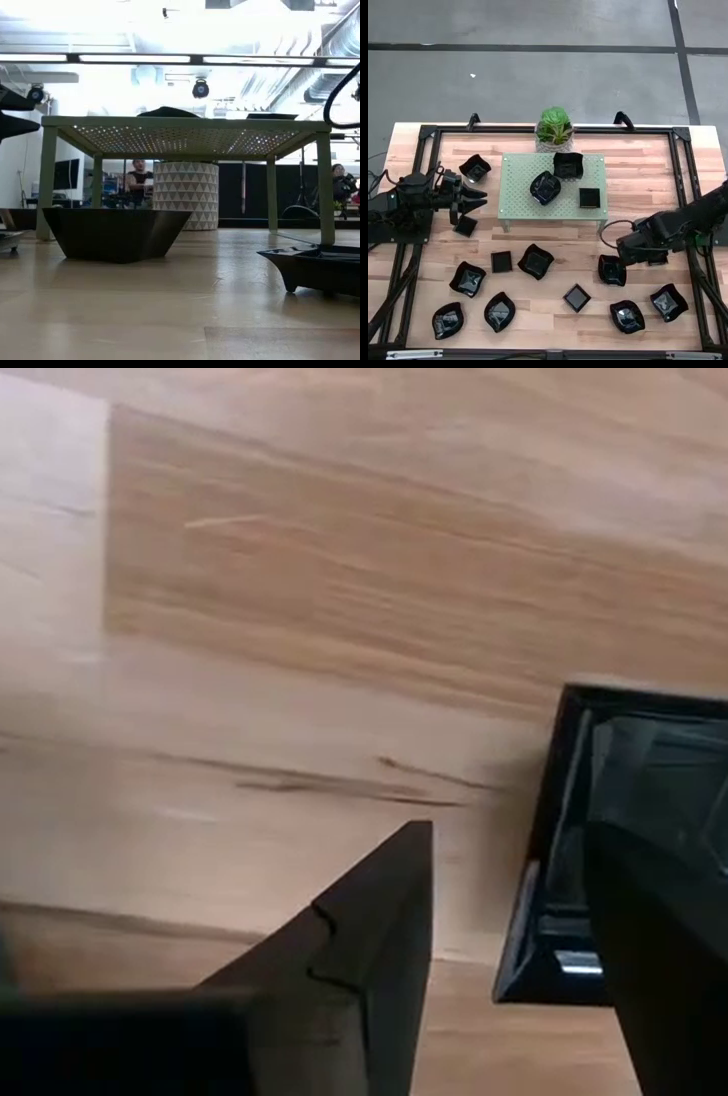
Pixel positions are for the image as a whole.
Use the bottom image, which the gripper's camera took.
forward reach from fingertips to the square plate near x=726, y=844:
0.5 inches
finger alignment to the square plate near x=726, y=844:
1.6 inches to the right, 0.3 inches down
